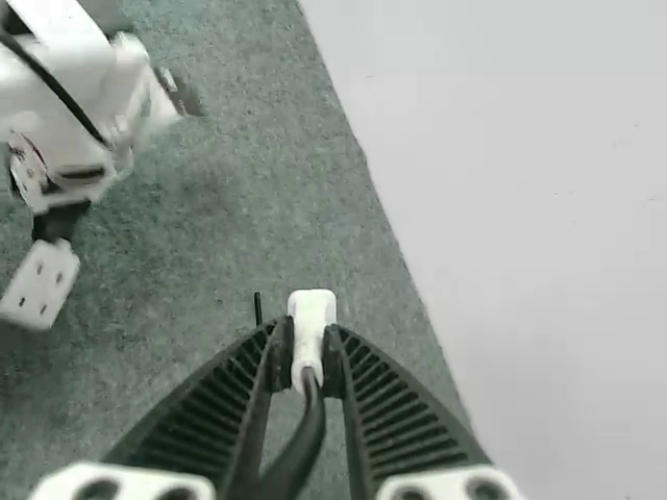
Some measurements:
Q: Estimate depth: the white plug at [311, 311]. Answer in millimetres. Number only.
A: 145
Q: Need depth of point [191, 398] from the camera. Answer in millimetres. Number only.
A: 93
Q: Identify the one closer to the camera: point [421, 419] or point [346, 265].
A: point [421, 419]
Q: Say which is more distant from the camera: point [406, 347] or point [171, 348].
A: point [406, 347]
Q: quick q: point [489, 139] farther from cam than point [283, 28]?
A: no
